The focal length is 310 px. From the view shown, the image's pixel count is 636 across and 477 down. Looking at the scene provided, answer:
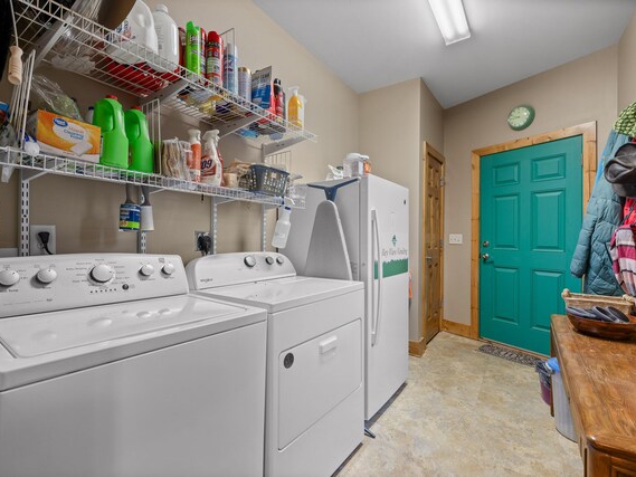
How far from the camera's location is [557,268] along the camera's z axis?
2.77 metres

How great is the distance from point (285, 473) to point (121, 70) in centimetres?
175

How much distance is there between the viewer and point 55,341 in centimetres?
75

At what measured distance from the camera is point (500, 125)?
321cm

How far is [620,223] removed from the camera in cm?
178

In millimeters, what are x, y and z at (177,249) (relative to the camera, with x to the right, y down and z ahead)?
(-744, 60, 1686)

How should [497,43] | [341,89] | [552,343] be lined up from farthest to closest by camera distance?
[341,89], [497,43], [552,343]

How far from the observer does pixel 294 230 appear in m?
2.21

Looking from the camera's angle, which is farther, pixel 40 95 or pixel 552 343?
pixel 552 343

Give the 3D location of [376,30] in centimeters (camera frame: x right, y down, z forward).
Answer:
(45, -160, 236)

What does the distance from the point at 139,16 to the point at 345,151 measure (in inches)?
85.9

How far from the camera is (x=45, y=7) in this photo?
103 cm

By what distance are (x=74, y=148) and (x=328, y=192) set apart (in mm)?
1331

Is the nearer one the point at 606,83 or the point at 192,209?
the point at 192,209

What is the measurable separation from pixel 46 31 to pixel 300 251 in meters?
1.54

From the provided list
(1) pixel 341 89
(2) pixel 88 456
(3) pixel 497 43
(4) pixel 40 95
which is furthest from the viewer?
(1) pixel 341 89

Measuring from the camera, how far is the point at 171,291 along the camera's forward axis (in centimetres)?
134

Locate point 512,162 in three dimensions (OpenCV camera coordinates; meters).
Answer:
(2.01, -0.78, 3.09)

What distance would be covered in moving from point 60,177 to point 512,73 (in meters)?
3.60

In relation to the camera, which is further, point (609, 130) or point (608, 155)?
point (609, 130)

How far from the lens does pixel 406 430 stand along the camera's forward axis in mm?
1838

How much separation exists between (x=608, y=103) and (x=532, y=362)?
2.37 meters

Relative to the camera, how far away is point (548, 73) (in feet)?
9.40
